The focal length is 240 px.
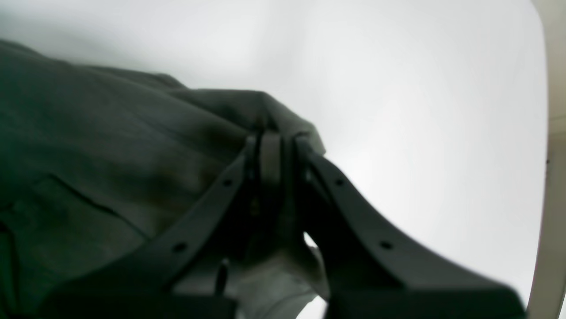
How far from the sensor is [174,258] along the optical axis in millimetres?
54

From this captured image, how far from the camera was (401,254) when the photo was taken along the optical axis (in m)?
0.06

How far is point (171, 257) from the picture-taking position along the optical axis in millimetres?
55

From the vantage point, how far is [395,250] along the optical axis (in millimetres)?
57

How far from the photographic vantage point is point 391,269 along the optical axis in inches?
2.06

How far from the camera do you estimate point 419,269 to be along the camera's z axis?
52 mm

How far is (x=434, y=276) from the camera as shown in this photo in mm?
51

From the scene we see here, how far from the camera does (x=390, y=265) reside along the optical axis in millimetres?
53

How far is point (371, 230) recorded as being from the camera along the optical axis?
0.06 metres
